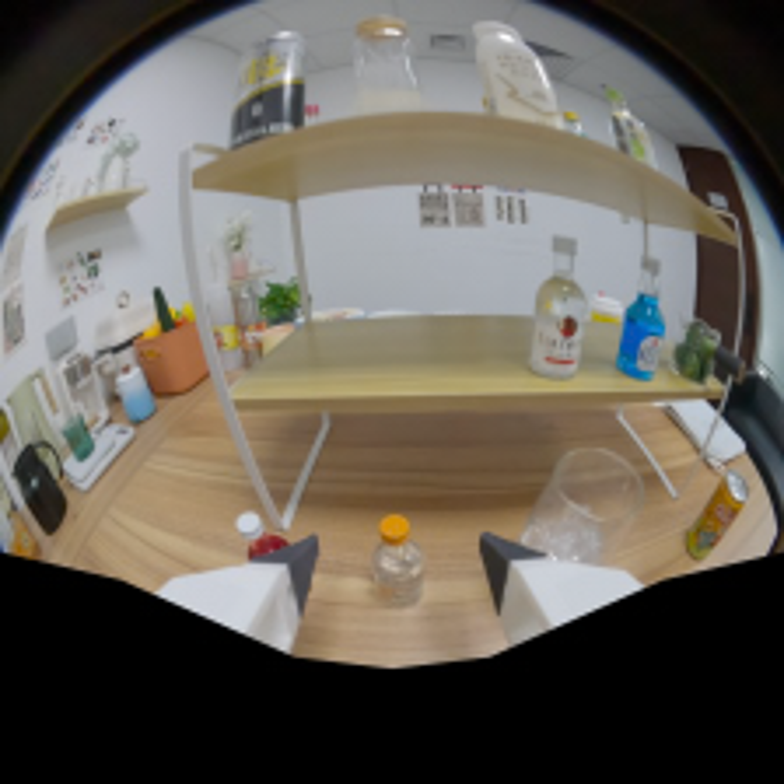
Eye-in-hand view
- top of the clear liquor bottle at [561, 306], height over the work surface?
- roughly 251 mm
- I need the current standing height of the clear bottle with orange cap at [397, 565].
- roughly 97 mm
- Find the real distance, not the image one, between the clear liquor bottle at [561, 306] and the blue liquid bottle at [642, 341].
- roughly 83 mm
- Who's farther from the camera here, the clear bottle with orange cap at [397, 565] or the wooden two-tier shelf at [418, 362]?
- the wooden two-tier shelf
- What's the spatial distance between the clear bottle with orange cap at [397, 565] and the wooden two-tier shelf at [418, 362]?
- roughly 148 mm
